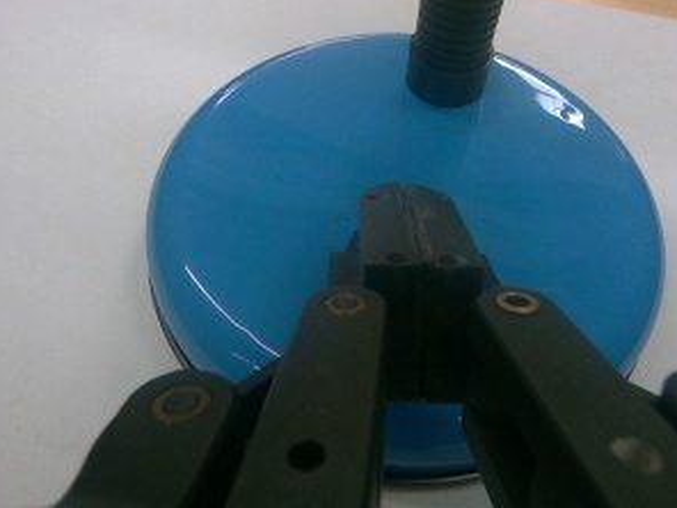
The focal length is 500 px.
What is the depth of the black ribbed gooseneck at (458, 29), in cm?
13.7
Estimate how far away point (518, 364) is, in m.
0.060
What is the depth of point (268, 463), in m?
0.047
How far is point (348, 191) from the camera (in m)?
0.129
